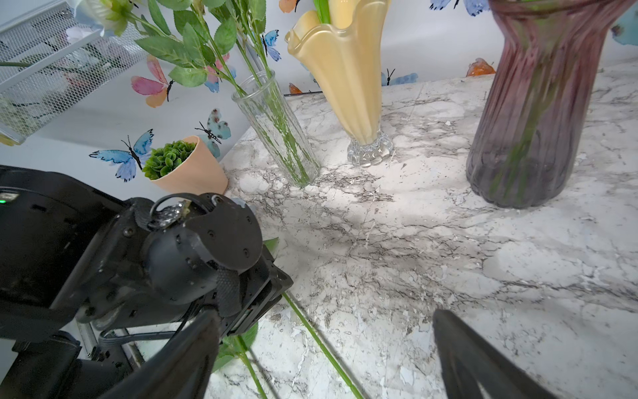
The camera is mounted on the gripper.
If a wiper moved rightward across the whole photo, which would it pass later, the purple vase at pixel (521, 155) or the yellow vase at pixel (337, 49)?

the purple vase

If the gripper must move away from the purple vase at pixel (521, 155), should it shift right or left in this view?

left

